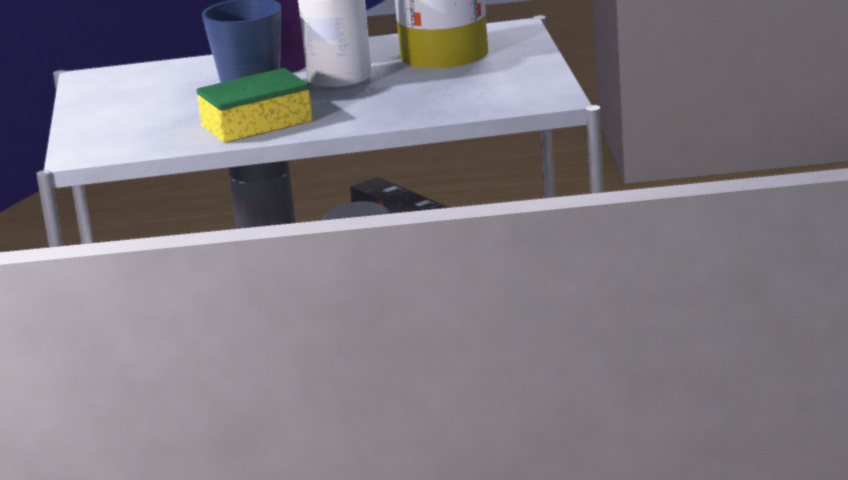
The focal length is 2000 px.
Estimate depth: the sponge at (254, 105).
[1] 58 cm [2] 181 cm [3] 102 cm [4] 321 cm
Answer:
[2]
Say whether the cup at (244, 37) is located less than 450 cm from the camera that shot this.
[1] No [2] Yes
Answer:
[2]
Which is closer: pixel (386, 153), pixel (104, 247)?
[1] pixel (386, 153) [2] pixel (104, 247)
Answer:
[2]
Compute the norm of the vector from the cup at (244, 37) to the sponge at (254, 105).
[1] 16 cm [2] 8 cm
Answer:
[2]
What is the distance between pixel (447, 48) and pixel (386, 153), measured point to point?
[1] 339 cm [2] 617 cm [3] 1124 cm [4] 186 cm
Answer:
[1]
